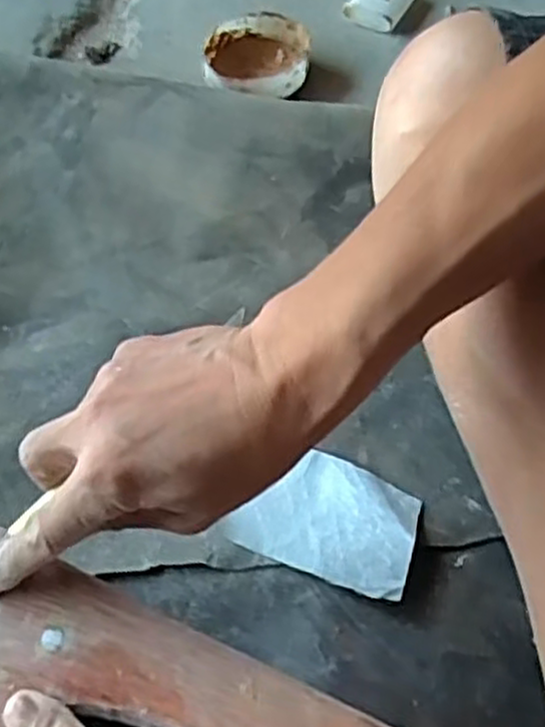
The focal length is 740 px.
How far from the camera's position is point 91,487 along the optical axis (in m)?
0.304

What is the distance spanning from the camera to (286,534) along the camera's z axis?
1.502 feet

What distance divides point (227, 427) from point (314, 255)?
259mm

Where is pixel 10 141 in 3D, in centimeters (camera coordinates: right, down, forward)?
(-21.0, -17.7, 57.5)

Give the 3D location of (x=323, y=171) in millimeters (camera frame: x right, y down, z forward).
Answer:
(39, -148, 560)

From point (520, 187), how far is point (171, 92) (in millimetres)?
379

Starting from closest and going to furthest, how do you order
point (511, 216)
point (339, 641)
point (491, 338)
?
point (511, 216)
point (491, 338)
point (339, 641)

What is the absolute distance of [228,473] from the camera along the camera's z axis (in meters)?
0.311

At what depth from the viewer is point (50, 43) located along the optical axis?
0.691 meters

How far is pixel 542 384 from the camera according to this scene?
1.205 ft

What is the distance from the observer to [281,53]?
0.670m

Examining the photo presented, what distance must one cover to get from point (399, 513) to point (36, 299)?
0.286 m

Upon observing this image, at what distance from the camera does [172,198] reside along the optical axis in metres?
0.554

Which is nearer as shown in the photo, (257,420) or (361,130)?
(257,420)

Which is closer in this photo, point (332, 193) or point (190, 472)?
point (190, 472)

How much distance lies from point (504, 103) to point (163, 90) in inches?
14.38

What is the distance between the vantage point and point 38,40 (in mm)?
692

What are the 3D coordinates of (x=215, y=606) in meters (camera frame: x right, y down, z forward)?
(-0.032, 0.133, 0.443)

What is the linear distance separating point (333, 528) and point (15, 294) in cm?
27.3

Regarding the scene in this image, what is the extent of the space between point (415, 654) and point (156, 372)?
230 millimetres

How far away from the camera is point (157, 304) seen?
0.524 metres

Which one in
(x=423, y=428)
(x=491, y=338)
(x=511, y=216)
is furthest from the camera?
(x=423, y=428)

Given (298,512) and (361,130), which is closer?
(298,512)
